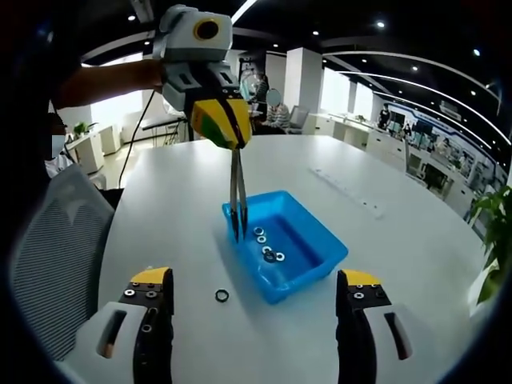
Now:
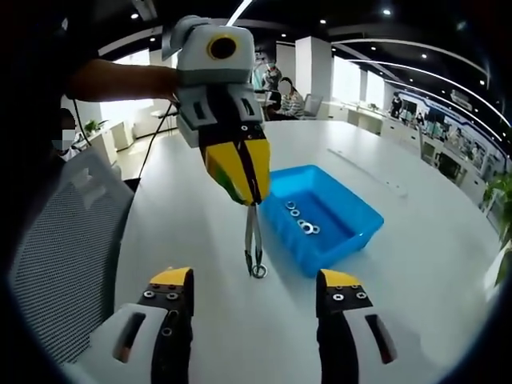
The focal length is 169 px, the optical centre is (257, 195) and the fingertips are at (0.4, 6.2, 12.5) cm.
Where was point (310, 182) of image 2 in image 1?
[280, 208]
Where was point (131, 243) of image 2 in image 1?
[113, 254]
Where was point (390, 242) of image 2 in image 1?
[362, 265]
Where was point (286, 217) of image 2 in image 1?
[252, 243]
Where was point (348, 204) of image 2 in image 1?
[314, 232]
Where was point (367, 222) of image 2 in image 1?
[332, 251]
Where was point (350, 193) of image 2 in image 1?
[316, 221]
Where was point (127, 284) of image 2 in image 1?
[109, 292]
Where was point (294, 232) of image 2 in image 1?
[258, 259]
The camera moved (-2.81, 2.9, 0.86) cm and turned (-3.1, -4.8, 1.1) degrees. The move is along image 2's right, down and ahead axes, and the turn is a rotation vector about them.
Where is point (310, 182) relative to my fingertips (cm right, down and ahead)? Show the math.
In image 1: (280, 208)
Lens distortion: small
Corrected for the turn = (280, 208) rotated by (3.1, 4.8, -1.1) degrees = (295, 198)
Shift in y = 198 − 182 = 16 px
Pixels from centre = 198 − 195 = 3 px
Depth = (focal length × move down − pixels from centre × move ahead) ÷ shift = (169 × 2.9 − 3 × 0.86) ÷ 16 = (490.1 − 2.58) ÷ 16 = 487.52 ÷ 16 = 30.5 cm
Right of the camera ≈ 10.0 cm
Down from the camera ≈ -2.4 cm
From the fingertips = (right, down, depth) − fingertips = (10.0, -2.4, 30.5) − (0.4, 6.2, 12.5) = (9.6, -8.6, 18.0) cm
Is that point where the fingertips would close? no
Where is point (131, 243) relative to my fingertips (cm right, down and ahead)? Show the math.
In image 1: (113, 254)
Lens distortion: too large to triangulate
Depth by eye ≈ 20.4 cm
Right of the camera ≈ -19.7 cm
Down from the camera ≈ 7.6 cm
From the fingertips = (right, down, depth) − fingertips = (-19.7, 7.6, 20.4) − (0.4, 6.2, 12.5) = (-20.1, 1.4, 7.9) cm
Is that point where the fingertips would close? no
